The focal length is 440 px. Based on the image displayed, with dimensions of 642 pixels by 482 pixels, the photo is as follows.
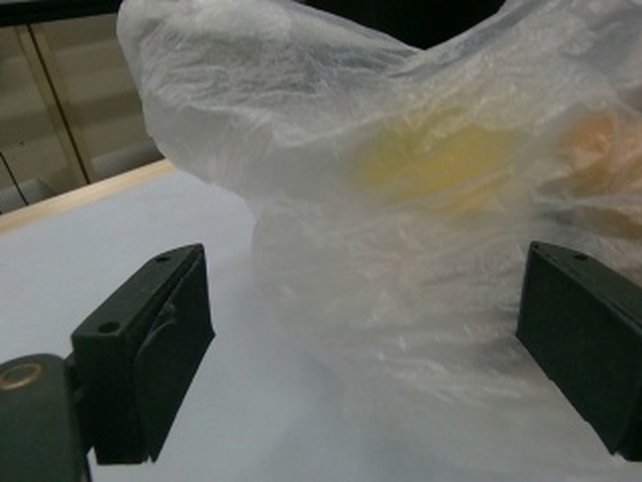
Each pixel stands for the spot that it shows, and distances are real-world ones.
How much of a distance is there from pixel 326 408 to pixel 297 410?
0.047ft

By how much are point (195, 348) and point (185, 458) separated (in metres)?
0.140

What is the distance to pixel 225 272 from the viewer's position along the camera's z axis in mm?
302

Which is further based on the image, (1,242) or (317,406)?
(1,242)

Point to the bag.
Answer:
(458,201)

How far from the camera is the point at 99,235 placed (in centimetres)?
33.8

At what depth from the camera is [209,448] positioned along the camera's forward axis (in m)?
0.204

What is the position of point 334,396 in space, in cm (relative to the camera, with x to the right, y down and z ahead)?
(0.7, 8.1, 22.5)

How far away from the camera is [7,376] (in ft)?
0.200

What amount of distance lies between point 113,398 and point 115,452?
1.0 cm

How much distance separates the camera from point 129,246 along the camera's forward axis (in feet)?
1.076

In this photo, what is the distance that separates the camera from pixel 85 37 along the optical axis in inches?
51.14

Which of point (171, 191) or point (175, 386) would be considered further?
point (171, 191)

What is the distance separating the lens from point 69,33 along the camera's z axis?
1266 millimetres

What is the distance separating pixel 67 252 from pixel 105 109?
4.265ft

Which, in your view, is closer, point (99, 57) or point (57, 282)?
point (57, 282)

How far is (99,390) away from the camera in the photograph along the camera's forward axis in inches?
2.58

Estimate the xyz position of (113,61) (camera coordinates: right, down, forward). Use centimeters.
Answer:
(-66.2, -57.3, 138.5)
